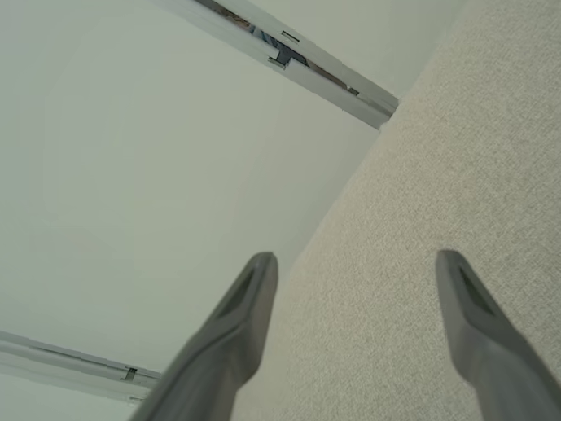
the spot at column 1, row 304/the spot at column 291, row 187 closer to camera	The spot at column 291, row 187
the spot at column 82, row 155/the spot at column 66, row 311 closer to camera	The spot at column 82, row 155
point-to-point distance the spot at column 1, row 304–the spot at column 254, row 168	31.3 inches
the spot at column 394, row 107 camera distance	32.8 inches
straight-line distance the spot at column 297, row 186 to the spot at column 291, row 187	0.6 inches
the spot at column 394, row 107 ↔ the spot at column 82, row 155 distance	26.3 inches
